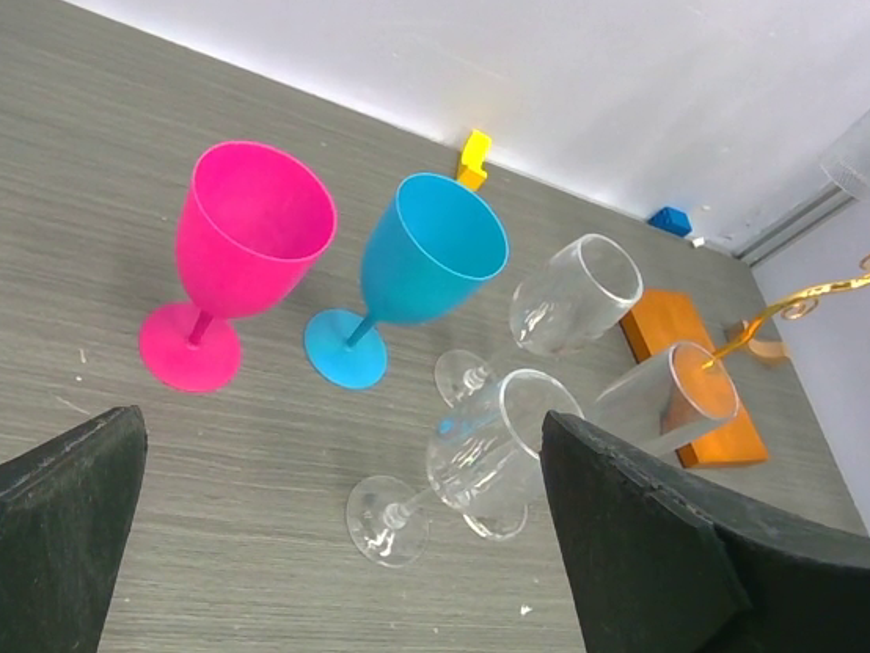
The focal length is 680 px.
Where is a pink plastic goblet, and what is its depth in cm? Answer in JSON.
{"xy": [258, 223], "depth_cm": 43.2}
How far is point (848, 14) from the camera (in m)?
0.696
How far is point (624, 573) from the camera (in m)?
0.106
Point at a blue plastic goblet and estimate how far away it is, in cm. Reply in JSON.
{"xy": [467, 247], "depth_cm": 47.4}
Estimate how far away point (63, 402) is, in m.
0.433
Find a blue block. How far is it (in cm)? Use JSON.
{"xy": [669, 220], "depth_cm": 91.7}
